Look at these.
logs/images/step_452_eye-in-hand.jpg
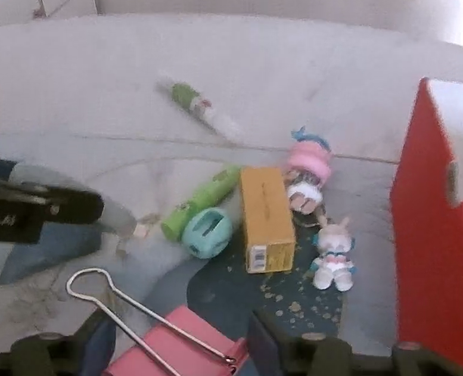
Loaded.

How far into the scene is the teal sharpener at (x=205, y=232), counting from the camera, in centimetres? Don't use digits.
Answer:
twenty-nine centimetres
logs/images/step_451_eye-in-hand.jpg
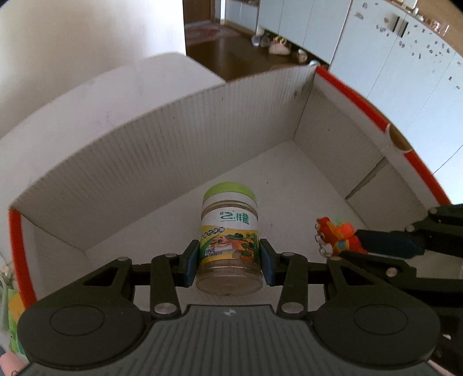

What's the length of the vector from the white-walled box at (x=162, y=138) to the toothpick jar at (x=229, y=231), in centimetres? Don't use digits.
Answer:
eight centimetres
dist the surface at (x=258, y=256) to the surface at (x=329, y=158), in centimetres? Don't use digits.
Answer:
fourteen centimetres
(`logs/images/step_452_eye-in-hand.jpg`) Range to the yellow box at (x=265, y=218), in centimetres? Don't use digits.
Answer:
twenty-eight centimetres
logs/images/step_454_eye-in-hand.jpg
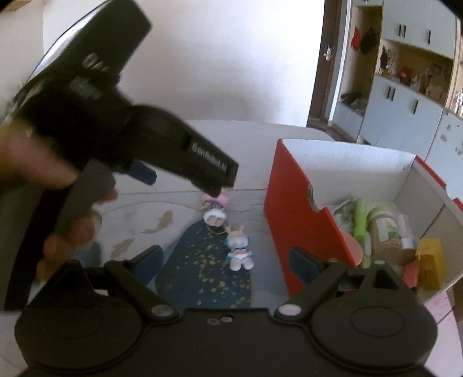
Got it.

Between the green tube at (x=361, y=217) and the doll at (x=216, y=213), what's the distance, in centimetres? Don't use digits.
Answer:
nineteen centimetres
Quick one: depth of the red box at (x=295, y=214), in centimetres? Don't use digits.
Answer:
nineteen centimetres
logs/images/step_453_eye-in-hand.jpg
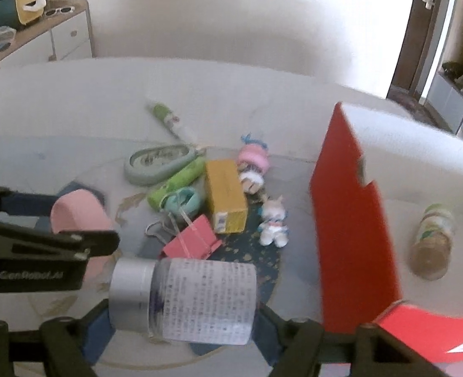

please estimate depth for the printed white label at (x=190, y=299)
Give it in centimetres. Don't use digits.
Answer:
eleven centimetres
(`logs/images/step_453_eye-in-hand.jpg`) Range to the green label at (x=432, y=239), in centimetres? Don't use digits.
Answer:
twenty-five centimetres
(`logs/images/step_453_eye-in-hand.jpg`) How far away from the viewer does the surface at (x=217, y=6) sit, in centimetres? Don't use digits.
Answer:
one hundred three centimetres
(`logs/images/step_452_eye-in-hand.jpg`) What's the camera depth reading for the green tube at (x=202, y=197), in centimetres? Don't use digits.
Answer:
thirty-two centimetres
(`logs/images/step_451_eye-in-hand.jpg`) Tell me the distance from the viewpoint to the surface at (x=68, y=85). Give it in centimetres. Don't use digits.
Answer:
seventy-one centimetres
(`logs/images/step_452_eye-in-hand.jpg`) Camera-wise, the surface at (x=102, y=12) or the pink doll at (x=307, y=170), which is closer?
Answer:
the pink doll at (x=307, y=170)
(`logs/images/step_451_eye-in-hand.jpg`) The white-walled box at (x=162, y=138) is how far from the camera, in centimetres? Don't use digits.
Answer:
fourteen centimetres
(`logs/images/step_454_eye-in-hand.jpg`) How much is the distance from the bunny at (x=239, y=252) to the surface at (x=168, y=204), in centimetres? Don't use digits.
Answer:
thirteen centimetres
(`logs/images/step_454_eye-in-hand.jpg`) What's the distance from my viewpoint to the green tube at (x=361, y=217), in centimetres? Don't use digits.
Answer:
twenty-four centimetres
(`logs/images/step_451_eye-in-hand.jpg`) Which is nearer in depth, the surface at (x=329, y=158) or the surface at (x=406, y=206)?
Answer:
the surface at (x=406, y=206)
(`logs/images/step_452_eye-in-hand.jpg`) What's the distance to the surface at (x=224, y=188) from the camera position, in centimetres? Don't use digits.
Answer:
thirty-three centimetres
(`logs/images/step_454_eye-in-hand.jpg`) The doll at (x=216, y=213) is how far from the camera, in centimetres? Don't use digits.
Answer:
twenty-five centimetres
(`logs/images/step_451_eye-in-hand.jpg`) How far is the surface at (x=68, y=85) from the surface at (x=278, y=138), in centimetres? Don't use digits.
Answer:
one hundred three centimetres
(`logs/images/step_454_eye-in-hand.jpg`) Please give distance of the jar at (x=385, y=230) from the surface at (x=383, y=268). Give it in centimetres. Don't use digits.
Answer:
nineteen centimetres
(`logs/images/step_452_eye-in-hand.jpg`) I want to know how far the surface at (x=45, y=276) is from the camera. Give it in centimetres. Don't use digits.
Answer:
twenty-nine centimetres
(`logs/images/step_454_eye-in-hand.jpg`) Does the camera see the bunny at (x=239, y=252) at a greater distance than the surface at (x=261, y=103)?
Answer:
no
